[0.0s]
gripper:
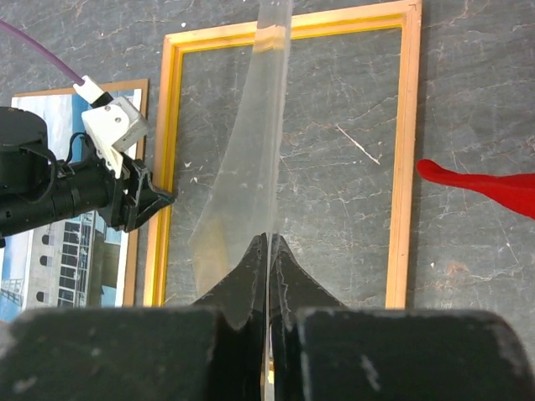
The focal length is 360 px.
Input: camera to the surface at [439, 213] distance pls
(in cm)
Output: 37.6 centimeters
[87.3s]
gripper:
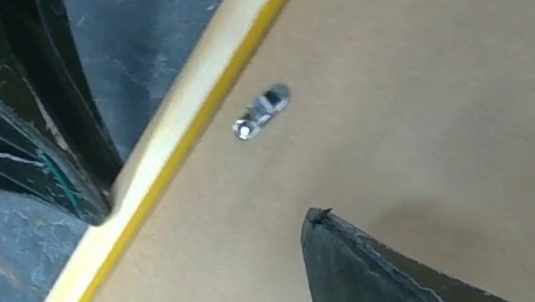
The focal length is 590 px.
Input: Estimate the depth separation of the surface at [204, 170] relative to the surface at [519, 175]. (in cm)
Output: 4.7 centimeters
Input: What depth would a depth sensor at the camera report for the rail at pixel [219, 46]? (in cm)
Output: 19.6 centimeters
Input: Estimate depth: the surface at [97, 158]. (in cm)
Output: 21.3 centimeters
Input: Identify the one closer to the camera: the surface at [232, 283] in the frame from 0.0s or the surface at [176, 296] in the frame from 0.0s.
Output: The surface at [232, 283] in the frame from 0.0s
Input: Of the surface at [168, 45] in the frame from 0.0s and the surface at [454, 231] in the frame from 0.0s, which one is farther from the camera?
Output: The surface at [168, 45] in the frame from 0.0s
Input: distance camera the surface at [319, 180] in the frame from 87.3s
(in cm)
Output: 18.8 centimeters
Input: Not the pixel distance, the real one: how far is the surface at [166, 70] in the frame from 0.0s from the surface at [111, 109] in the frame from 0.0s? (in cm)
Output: 17.9 centimeters
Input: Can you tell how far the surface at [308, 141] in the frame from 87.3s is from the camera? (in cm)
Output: 19.0 centimeters
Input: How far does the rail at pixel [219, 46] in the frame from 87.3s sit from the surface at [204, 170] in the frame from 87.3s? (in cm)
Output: 4.3 centimeters
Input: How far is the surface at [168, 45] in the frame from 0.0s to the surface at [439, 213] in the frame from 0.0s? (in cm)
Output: 41.8 centimeters
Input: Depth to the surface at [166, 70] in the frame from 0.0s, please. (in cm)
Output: 50.9 centimeters
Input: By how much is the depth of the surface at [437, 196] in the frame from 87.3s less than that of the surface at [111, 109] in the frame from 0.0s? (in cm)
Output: 18.6 centimeters
